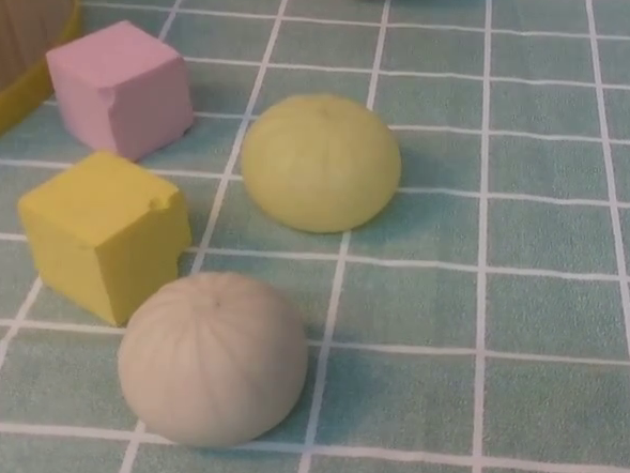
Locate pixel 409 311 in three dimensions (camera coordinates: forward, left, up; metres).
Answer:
(0.318, -0.031, -0.025)

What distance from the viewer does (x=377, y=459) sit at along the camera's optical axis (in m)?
0.276

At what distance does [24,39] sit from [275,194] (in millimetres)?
134

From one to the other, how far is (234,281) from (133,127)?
0.400 feet

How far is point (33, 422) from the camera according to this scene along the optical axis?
0.973ft

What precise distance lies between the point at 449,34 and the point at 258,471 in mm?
247

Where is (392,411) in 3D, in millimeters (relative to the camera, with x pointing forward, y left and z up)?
(288, -23, -52)

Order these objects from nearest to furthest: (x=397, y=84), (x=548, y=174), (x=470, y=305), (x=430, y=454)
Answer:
(x=430, y=454)
(x=470, y=305)
(x=548, y=174)
(x=397, y=84)

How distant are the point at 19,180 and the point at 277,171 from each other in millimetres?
111

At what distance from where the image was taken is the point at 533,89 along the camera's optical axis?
41.0 centimetres

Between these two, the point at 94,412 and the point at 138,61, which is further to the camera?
the point at 138,61

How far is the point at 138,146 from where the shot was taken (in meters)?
0.384

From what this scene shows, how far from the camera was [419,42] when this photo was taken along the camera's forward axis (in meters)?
0.444

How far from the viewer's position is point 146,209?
1.018 feet

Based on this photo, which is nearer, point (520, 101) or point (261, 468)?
point (261, 468)

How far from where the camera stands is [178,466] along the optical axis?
280mm

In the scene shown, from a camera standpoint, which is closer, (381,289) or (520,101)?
(381,289)

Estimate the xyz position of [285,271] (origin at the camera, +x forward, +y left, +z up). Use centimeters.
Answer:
(33.7, 1.0, -1.2)

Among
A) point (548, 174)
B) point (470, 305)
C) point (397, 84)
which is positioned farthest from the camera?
point (397, 84)

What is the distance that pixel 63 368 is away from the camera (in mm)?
311

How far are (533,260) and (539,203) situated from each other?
32 millimetres

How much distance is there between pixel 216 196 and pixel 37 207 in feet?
0.247

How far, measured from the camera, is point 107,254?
0.996 feet
